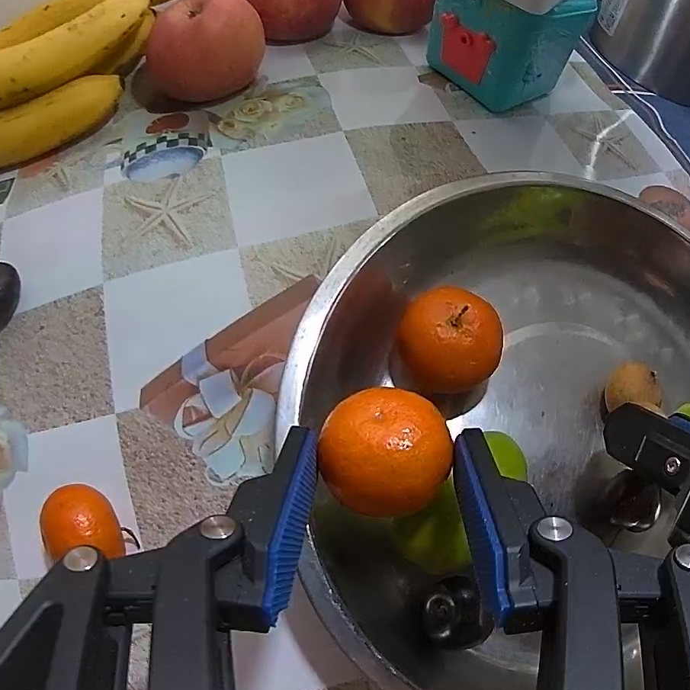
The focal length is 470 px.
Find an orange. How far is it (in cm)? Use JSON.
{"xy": [382, 444], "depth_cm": 11.2}
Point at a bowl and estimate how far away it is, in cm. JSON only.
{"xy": [594, 283], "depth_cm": 21.4}
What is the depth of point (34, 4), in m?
0.230
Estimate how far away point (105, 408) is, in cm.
16.7
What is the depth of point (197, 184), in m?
0.218
